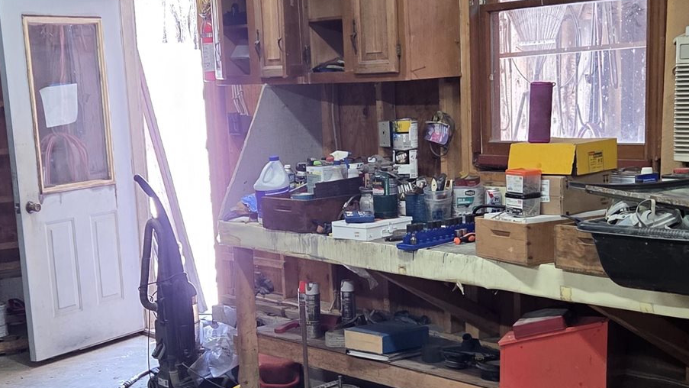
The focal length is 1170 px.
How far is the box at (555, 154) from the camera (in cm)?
409.9
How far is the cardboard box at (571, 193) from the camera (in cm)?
407.7
